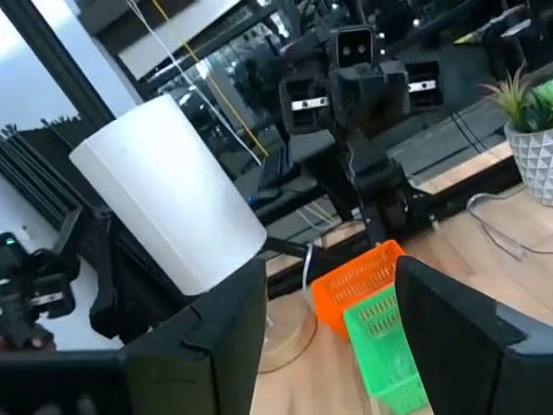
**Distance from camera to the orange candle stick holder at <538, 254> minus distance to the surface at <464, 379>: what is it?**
No orange candle stick holder visible

**Guess how far the paper towel roll at <173, 197> is from the lens.**
Approx. 19.3 inches

